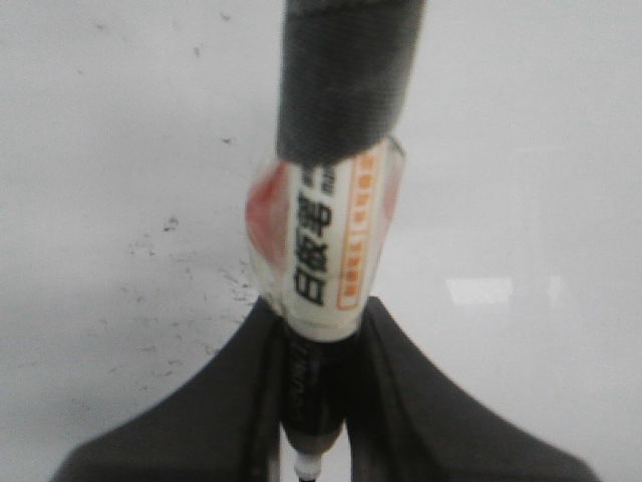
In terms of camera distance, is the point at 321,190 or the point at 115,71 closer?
the point at 321,190

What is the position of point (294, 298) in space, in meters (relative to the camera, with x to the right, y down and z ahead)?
(-0.005, 0.015, 0.095)

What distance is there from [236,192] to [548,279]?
134mm

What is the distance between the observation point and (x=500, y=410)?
252mm

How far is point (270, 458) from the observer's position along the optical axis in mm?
82

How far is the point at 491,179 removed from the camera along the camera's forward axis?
7.19 inches

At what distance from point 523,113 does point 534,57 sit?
0.019m

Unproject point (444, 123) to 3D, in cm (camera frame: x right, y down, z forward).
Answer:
(4.2, -3.4, 17.0)

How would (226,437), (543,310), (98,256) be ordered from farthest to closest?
(543,310) > (98,256) > (226,437)

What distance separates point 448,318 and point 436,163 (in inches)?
3.03

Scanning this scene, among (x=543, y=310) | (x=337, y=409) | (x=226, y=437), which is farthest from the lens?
(x=543, y=310)

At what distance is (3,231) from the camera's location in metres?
0.185

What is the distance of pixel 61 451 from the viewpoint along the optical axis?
25.4 cm

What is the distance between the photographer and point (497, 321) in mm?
221

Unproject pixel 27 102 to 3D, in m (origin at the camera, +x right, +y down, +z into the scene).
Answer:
(-0.095, -0.038, 0.161)

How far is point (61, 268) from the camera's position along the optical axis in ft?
0.641

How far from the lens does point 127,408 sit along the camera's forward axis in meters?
0.239

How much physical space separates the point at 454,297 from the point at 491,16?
113 mm

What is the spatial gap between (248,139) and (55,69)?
6.2 centimetres

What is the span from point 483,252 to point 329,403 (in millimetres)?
116

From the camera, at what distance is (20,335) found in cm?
21.3

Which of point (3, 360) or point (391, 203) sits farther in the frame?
point (3, 360)

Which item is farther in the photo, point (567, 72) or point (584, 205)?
point (584, 205)
